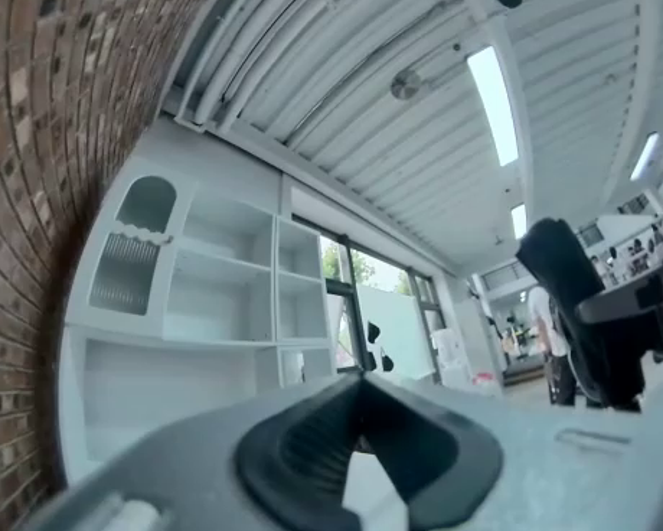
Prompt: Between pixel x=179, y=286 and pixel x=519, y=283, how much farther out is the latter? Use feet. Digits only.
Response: 11.1

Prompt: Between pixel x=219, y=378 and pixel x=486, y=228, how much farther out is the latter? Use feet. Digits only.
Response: 7.4

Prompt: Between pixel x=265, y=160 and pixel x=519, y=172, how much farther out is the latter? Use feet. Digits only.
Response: 1.0

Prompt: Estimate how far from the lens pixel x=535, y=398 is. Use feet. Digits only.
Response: 6.3

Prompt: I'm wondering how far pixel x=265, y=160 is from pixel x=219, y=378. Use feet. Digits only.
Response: 5.2

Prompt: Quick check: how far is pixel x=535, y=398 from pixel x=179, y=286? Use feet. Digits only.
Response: 12.8

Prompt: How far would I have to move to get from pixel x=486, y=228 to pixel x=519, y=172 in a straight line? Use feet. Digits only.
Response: 4.3

